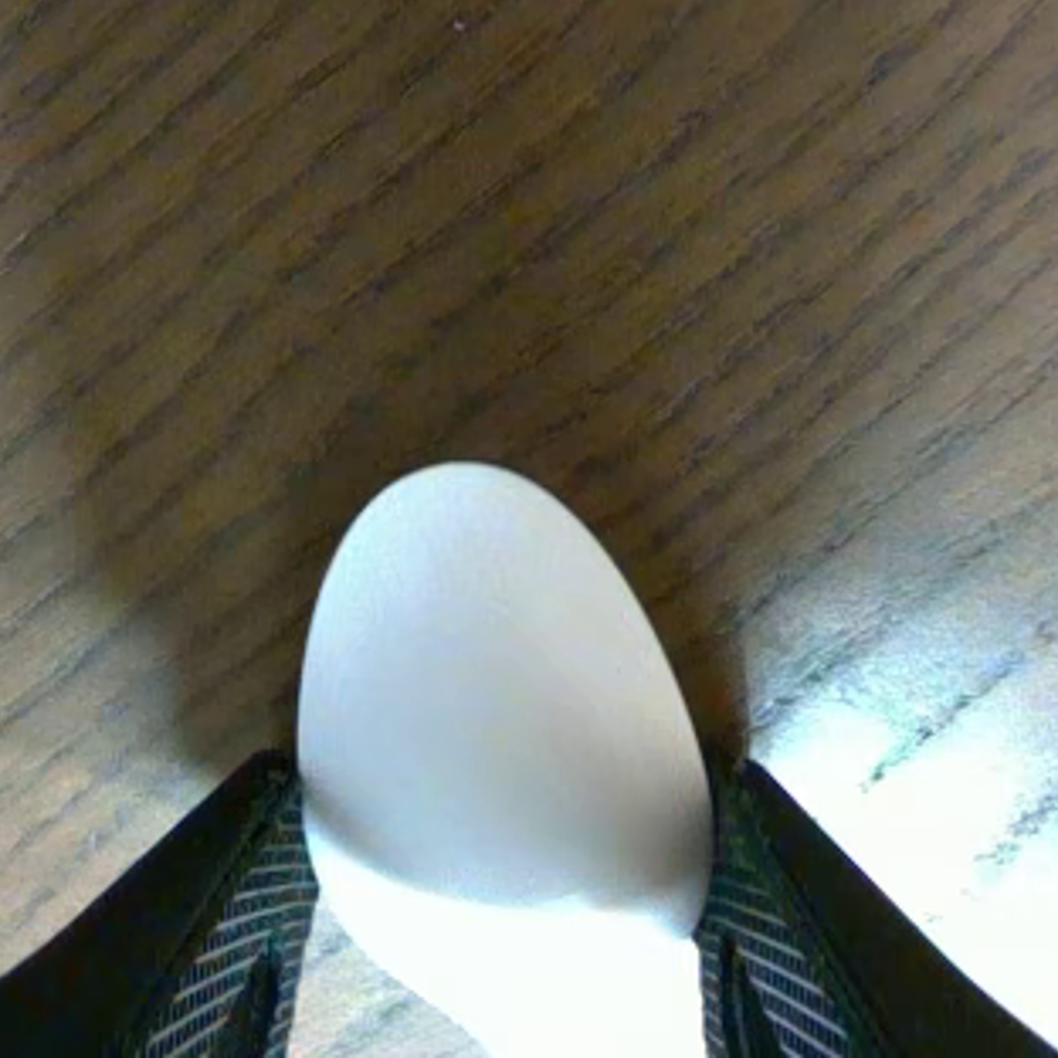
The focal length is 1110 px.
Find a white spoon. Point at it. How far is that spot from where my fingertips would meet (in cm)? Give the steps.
Where the fingertips would meet: pixel (496, 847), depth ~ 9.5 cm
White spoon: pixel (496, 740), depth ~ 9.2 cm
Forward = object depth - fingertip depth = 9.2 - 9.5 = -0.3 cm
Right of the fingertips ~ 0.0 cm
Down from the fingertips ~ -1.0 cm
Total distance = sqrt(forward**2 + right**2 + down**2) = sqrt((-0.3)**2 + 0.0**2 + (-1.0)**2) = 1.0 cm
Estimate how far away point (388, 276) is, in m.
0.08
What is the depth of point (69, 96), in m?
0.08
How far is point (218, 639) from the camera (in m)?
0.09
